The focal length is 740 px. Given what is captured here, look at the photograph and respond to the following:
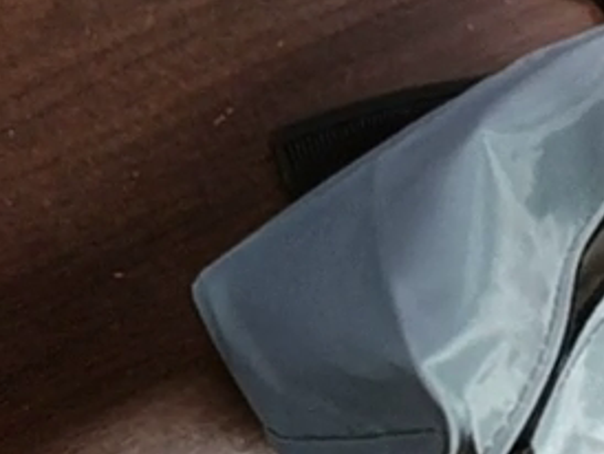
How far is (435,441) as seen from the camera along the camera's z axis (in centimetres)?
11.5

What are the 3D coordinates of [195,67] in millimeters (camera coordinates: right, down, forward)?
(-32, -46, 211)

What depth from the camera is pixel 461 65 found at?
257mm

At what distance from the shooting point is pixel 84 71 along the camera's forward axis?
196 mm

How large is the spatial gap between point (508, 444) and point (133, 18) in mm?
155

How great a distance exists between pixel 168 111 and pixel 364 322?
0.350 feet

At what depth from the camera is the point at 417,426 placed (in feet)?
0.387

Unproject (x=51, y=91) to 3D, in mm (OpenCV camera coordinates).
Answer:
(-68, -35, 190)

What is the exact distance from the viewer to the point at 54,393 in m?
0.177

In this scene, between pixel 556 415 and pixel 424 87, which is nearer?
pixel 556 415

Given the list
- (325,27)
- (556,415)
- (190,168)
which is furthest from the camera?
(325,27)

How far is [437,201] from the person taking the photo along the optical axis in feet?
0.427

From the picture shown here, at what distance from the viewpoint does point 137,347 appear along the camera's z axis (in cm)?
18.9

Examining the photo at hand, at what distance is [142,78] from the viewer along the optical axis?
20.3 cm

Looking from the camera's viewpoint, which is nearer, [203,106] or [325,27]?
[203,106]

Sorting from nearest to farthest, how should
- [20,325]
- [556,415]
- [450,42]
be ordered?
[556,415]
[20,325]
[450,42]

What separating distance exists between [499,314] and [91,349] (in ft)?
0.358

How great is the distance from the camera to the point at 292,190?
8.50 inches

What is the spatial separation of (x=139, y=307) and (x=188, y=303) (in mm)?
13

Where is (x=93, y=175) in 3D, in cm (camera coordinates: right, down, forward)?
(-5.5, -1.3, 19.2)

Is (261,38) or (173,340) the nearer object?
(173,340)

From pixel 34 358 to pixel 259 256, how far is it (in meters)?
0.068

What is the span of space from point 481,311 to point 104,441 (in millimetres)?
109
